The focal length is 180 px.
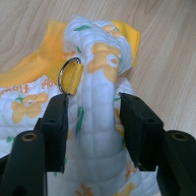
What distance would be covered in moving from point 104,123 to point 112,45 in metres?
0.06

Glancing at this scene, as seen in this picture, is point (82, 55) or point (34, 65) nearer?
point (82, 55)

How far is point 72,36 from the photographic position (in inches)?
5.73

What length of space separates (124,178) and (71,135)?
0.120 feet

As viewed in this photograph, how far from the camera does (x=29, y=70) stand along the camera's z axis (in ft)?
0.55

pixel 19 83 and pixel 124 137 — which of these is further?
pixel 19 83

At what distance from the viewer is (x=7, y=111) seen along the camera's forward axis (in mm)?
129

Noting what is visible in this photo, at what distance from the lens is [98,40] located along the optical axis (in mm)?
125

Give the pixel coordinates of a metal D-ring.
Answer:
(66,75)

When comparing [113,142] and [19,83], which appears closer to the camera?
[113,142]

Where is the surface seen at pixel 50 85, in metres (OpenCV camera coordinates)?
(-0.042, -0.011, 0.150)

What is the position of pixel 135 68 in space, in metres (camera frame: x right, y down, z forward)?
(0.042, -0.033, 0.206)

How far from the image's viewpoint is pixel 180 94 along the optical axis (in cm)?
20.7

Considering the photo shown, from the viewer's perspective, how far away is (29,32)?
19.4 centimetres

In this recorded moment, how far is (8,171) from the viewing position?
4.9 cm

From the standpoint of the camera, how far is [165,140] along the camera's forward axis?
7.1cm

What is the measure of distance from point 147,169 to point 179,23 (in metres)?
0.21

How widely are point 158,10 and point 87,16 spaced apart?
9.1cm
